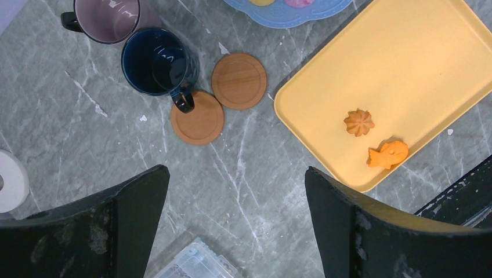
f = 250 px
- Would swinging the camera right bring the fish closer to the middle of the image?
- Yes
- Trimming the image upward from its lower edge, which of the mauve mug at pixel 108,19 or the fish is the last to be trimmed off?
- The mauve mug
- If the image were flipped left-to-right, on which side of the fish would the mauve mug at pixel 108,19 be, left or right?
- Right
